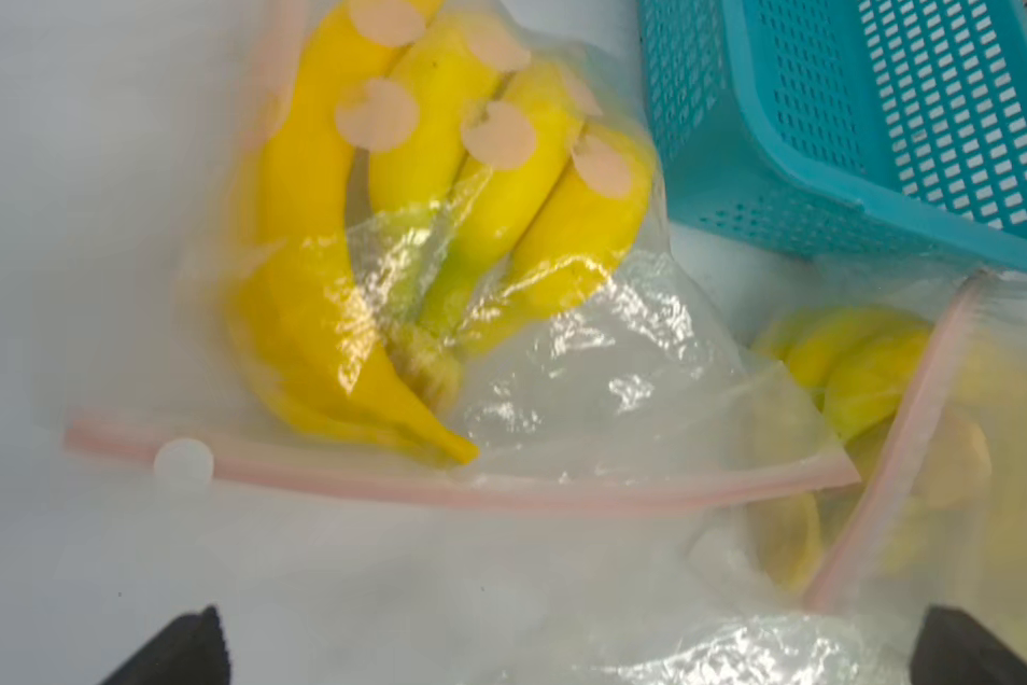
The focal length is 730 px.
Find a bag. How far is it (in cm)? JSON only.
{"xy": [385, 303], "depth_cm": 21.0}
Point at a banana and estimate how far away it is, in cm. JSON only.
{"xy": [299, 307], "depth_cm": 20.0}
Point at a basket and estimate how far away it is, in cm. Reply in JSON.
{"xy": [853, 101], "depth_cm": 51.0}
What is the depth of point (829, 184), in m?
0.28
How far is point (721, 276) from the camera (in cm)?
38.1
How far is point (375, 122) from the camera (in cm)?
21.6
